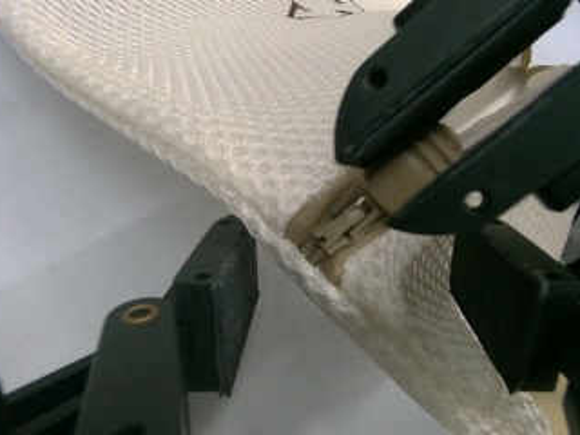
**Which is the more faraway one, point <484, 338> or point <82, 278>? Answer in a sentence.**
In this photo, of point <484, 338> and point <82, 278>, the more distant one is point <82, 278>.

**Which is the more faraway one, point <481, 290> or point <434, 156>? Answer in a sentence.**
In this photo, of point <481, 290> and point <434, 156>, the more distant one is point <481, 290>.

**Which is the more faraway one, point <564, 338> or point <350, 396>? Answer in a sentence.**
In this photo, of point <564, 338> and point <350, 396>, the more distant one is point <350, 396>.

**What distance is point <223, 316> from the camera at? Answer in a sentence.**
From where the picture was taken, point <223, 316> is about 0.075 metres away.

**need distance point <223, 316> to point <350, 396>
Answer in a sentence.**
The distance of point <223, 316> from point <350, 396> is about 0.078 metres.

